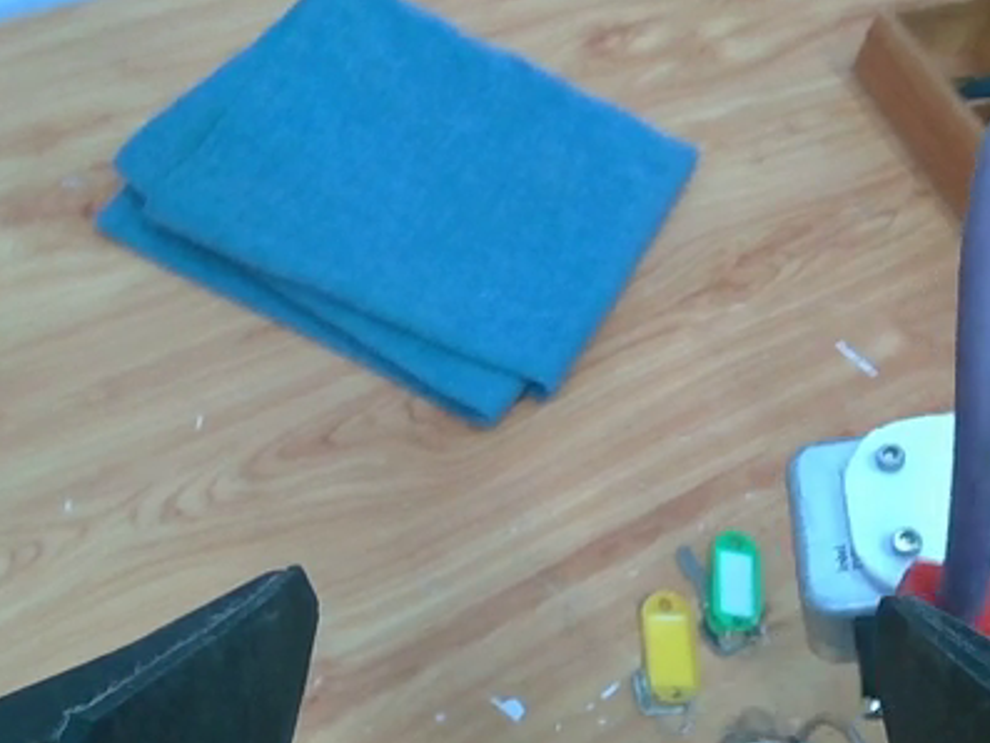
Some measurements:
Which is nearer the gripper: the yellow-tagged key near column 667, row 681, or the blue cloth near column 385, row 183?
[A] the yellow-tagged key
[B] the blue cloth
[A]

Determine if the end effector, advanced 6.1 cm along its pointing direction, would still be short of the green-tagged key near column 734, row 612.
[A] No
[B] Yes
[B]

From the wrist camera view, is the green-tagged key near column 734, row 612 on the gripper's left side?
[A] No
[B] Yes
[A]

